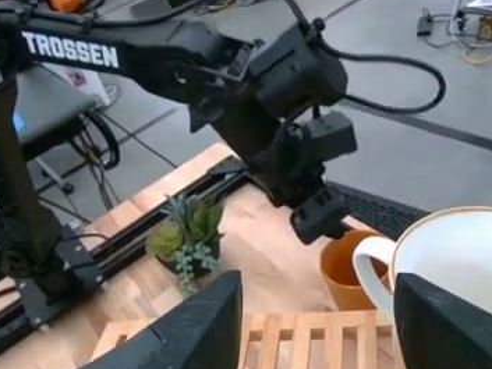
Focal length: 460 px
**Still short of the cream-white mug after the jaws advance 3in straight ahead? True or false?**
True

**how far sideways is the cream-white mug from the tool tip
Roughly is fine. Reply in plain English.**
4in right, roughly.

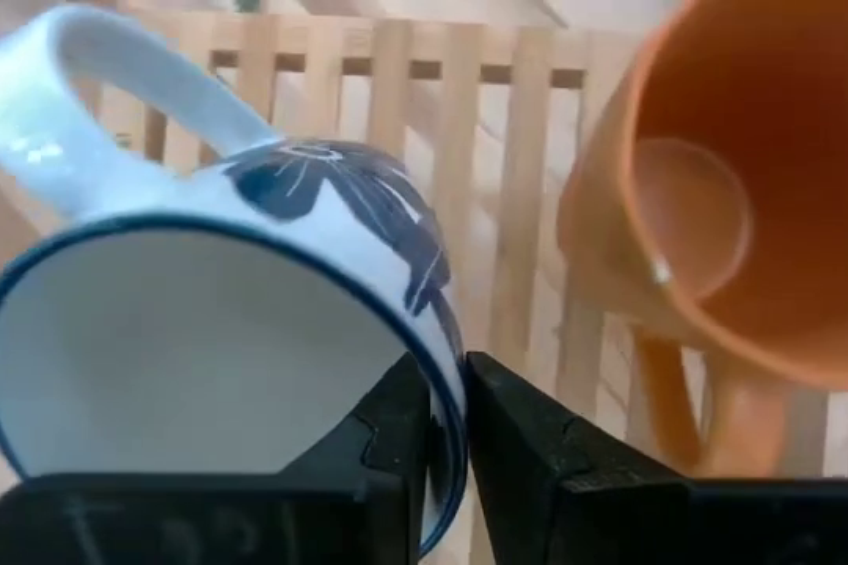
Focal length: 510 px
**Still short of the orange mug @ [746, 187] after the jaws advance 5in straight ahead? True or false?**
False

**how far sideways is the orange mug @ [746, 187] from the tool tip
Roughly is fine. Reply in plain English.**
5in right, roughly.

